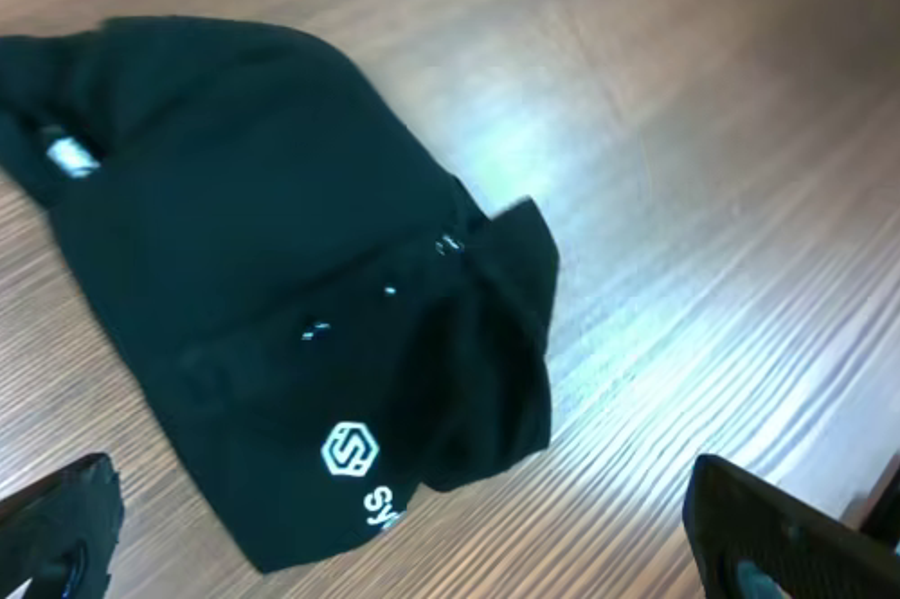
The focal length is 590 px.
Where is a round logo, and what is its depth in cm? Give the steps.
Position in the image: (348, 452)
Opposite edges: (334, 473), (365, 427)
Span in pixels = sqrt((365 - 334)**2 + (473 - 427)**2) = 55 px
True span ~ 2.2 cm
Distance from the camera = focal length * true span / span in pixels = 590 * 2.2 / 55 = 23.6 cm
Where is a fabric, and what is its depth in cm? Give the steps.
Position in the image: (321, 304)
Opposite edges: (158, 19), (455, 486)
Span in pixels = sqrt((455 - 158)**2 + (486 - 19)**2) = 553 px
True span ~ 23.6 cm
Distance from the camera = focal length * true span / span in pixels = 590 * 23.6 / 553 = 25.2 cm
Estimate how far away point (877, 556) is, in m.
0.06
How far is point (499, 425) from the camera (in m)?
0.26
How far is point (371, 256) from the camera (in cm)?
24.2
